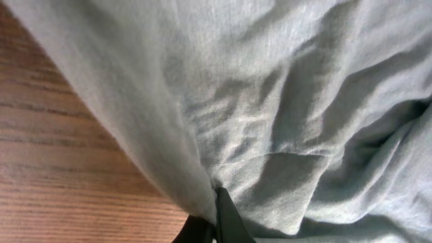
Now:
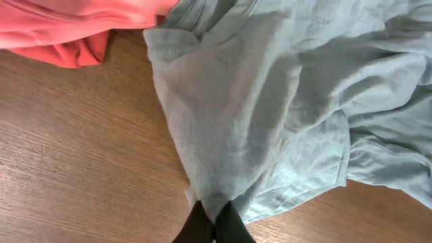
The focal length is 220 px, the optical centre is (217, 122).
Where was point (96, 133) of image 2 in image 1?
out of view
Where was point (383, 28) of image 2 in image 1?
out of view
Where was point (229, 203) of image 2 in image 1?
on the gripper
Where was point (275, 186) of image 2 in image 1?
out of view
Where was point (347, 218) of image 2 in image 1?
out of view
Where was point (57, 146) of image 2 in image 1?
out of view
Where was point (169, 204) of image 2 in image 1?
out of view
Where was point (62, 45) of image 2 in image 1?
out of view
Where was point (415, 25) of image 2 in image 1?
out of view
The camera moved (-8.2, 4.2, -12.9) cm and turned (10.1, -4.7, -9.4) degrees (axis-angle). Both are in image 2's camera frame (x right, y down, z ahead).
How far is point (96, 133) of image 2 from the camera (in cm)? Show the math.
Same point in image 1: out of view, so can't triangulate
Depth by eye ≈ 19.3 cm
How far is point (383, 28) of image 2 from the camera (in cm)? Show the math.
Same point in image 1: out of view, so can't triangulate
Depth by eye ≈ 21.5 cm
